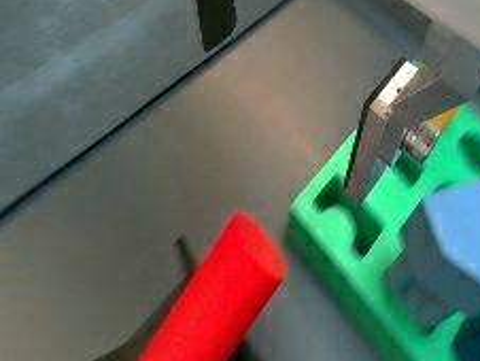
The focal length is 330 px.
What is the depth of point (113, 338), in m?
0.308
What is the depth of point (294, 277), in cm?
34.5
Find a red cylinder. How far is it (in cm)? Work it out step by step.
Location: (245, 268)
Endpoints: (169, 316), (229, 356)
Span in the image = sqrt((229 - 169)**2 + (356 - 316)**2) = 72 px
Real span ~ 4.8 cm
Distance = focal length * real span / span in the image = 330 * 4.8 / 72 = 22.0 cm
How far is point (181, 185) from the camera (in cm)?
37.8
